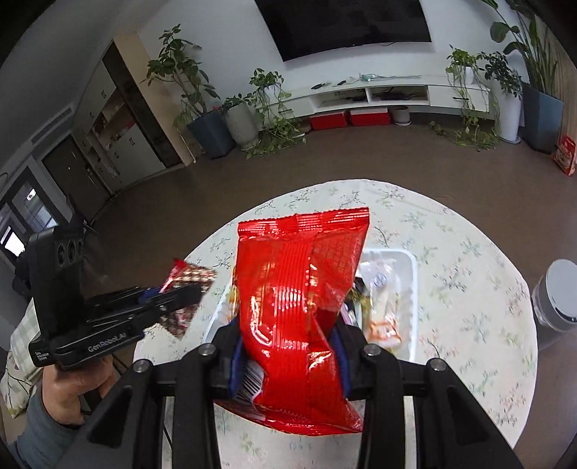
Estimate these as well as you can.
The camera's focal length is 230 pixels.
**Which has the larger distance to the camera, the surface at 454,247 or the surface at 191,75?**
The surface at 191,75

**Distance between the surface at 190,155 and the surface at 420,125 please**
264 cm

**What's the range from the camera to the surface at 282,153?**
186 cm

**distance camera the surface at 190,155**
266 cm

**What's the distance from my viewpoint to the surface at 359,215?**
12 cm

